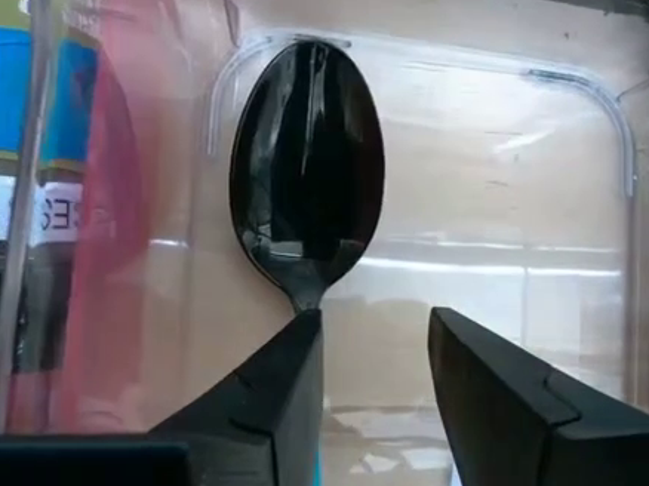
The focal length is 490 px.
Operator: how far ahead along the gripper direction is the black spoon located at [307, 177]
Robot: around 3.8 centimeters
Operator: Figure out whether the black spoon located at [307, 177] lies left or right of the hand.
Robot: left
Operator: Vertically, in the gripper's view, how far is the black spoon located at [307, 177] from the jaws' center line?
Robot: up 2.9 centimeters
